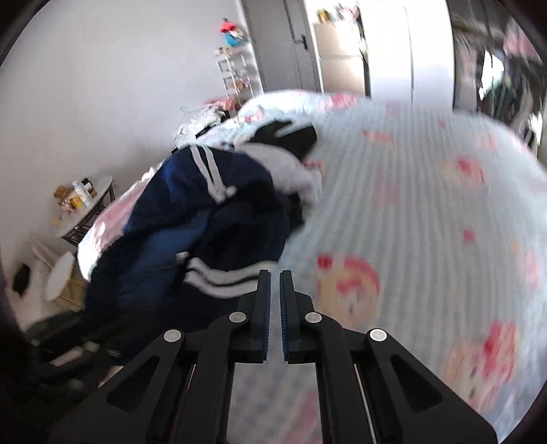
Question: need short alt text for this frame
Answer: Gripper over a bed with piled clothes

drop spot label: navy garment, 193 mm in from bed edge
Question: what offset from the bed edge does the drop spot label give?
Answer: The label gives 193 mm in from the bed edge.

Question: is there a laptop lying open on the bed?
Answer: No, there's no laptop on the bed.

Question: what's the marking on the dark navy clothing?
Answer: white stripes

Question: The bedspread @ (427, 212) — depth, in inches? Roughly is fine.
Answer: around 17 inches

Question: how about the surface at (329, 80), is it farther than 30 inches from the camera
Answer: yes

